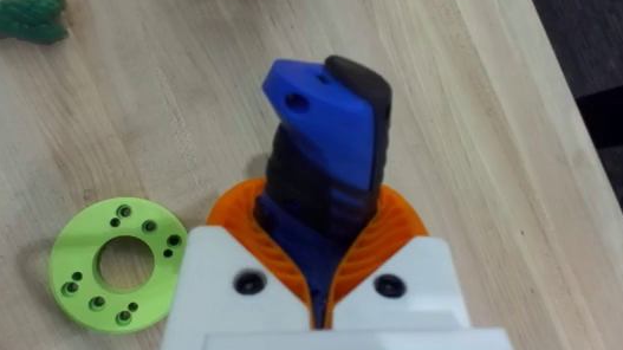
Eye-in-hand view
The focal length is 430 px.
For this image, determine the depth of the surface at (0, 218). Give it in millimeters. 277 mm
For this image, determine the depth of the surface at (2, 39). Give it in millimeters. 285 mm
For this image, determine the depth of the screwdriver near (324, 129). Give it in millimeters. 147 mm
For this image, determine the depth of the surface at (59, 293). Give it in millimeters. 267 mm
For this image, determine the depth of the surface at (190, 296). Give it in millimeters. 119 mm
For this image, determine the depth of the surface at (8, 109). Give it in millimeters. 283 mm
